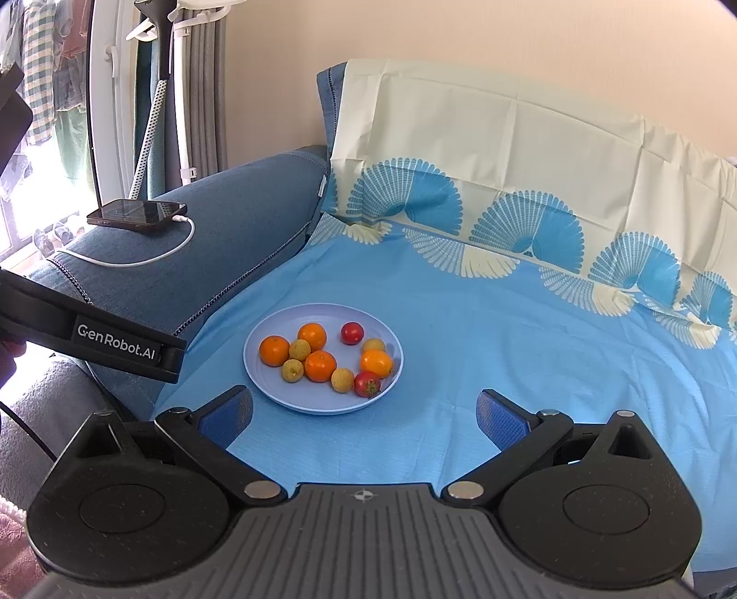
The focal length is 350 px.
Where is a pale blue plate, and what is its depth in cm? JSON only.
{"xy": [305, 396], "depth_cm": 37.5}
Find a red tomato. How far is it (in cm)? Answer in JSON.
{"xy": [351, 333], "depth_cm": 45.0}
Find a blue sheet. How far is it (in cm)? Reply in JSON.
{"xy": [507, 335], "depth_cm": 50.1}
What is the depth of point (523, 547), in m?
0.040
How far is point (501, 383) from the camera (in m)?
0.420
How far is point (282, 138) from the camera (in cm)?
94.6
